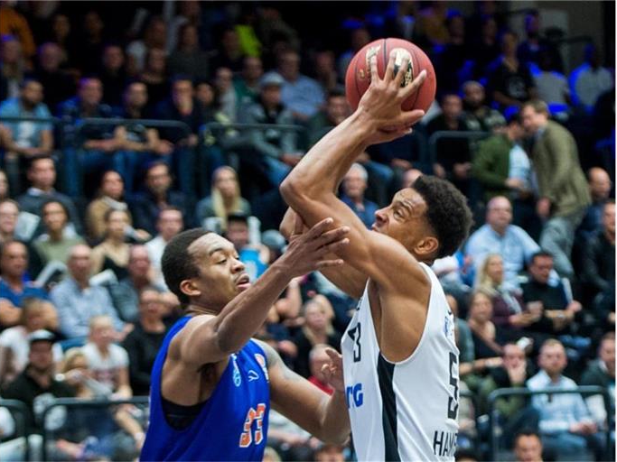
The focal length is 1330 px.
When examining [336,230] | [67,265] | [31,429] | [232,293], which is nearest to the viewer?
[336,230]

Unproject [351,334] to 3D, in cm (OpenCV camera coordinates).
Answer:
(17, 40, 514)

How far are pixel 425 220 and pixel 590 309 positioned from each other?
6.77 meters

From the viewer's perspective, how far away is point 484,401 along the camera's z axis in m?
9.62

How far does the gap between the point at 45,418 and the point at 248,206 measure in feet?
11.2

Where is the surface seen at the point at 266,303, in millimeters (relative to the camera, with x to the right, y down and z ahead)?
(-154, 263, 4828)

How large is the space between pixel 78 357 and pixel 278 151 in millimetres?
3551

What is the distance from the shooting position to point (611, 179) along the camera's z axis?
13144 mm

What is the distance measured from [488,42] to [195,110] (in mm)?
3968

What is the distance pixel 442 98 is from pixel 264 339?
15.5 ft

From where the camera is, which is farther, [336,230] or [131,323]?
[131,323]

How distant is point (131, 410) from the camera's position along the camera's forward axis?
8671 millimetres

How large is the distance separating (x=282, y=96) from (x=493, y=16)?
3628 mm

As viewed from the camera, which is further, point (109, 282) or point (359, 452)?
point (109, 282)

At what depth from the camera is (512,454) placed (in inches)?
371

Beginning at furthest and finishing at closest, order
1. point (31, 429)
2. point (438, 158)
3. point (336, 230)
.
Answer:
point (438, 158) > point (31, 429) > point (336, 230)

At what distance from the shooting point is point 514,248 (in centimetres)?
1163

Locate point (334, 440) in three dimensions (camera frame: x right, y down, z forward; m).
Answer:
(0.11, 0.91, 5.77)

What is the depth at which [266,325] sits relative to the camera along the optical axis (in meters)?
9.77

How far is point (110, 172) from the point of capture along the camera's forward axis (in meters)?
10.6

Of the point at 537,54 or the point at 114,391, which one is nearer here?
the point at 114,391

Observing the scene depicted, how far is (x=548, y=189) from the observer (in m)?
12.3

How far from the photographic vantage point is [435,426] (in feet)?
16.3
